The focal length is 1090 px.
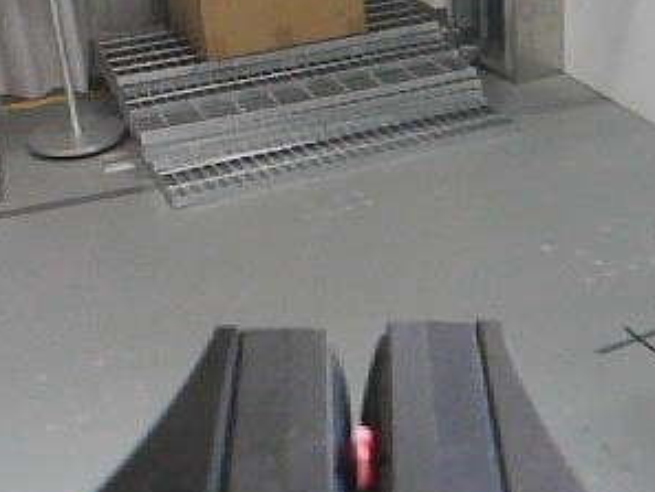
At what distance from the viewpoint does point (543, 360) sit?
1970mm

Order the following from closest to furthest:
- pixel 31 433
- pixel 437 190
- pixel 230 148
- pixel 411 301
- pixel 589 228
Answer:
pixel 31 433 < pixel 411 301 < pixel 589 228 < pixel 437 190 < pixel 230 148

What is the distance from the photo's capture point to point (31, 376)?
205.7 centimetres

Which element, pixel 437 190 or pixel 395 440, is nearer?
pixel 395 440

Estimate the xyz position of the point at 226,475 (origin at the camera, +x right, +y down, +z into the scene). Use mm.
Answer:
(-8, 18, 91)

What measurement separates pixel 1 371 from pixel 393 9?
1.72 metres

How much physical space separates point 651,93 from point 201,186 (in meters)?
1.21

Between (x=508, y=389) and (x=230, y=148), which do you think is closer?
(x=508, y=389)

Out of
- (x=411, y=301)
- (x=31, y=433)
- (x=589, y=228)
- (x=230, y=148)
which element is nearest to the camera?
(x=31, y=433)

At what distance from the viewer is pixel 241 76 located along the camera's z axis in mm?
2957

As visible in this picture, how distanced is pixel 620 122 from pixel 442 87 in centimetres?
48.7

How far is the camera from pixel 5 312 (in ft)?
7.46

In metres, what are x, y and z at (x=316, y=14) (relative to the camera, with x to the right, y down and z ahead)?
(-0.032, -0.648, 2.994)

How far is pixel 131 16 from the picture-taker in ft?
11.30

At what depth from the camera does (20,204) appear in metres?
2.73

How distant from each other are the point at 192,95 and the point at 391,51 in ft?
1.96

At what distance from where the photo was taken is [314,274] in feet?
7.56

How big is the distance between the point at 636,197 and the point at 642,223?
12.8cm

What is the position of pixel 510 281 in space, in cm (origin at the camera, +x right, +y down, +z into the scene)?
(37.2, 7.1, 222.3)

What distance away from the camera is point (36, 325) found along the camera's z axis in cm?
221.8

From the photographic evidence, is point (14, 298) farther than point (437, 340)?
Yes

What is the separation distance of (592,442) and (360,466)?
1745 millimetres

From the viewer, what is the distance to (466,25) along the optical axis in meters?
3.28
